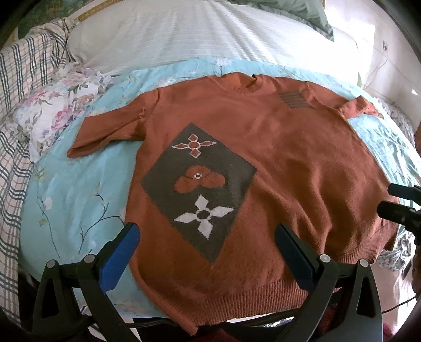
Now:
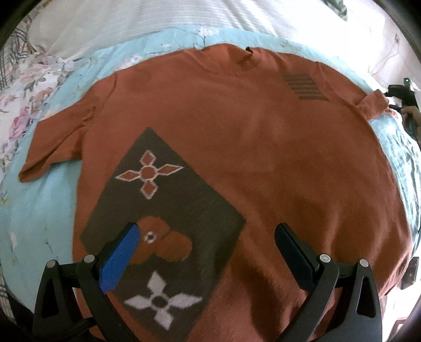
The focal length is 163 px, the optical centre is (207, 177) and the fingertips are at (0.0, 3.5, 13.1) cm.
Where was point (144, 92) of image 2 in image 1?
[183, 102]
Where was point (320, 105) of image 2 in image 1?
[306, 111]
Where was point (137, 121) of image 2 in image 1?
[182, 119]
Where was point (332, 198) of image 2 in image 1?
[314, 161]
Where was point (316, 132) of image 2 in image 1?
[302, 127]
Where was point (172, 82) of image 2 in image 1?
[203, 98]
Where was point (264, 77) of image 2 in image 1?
[265, 95]
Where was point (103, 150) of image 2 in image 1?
[160, 132]
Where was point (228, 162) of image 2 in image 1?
[243, 141]
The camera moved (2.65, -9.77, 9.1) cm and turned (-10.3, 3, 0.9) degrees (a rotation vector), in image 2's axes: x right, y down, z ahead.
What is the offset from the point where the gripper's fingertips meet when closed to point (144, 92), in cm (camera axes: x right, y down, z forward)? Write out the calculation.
Match in image 1: (183, 102)
Lens distortion: too large to triangulate
Depth ≈ 22.1 cm
Right of the camera ≈ -10.0 cm
Down from the camera ≈ -13.4 cm
Offset = (right, down, depth) − fingertips = (-10.0, -13.4, 22.1) − (0.0, 3.5, 13.1) = (-10.0, -16.9, 9.0) cm
If I closed now, would that point be between the fingertips? no
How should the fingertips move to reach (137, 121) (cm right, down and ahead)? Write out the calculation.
Match in image 1: (182, 119)
Lens distortion: large, but it has little effect on this depth
Corrected for the turn = (182, 119) rotated by (10.3, -3, -0.9) degrees = (169, 83)
Shift in y = 83 − 121 = -38 px
Pixels from centre = 83 − 177 = -94 px
Depth = (focal length × move down − pixels from centre × move ahead) ÷ shift = (163 × (-9.77) − (-94) × 9.1) ÷ (-38) = (-1592.51 − (-855.4)) ÷ (-38) = -737.11 ÷ (-38) = 19.4 cm
Right of the camera ≈ -9.2 cm
Down from the camera ≈ -7.3 cm
Offset = (right, down, depth) − fingertips = (-9.2, -7.3, 19.4) − (0.0, 3.5, 13.1) = (-9.2, -10.8, 6.3) cm
If I closed now, would that point be between the fingertips? no
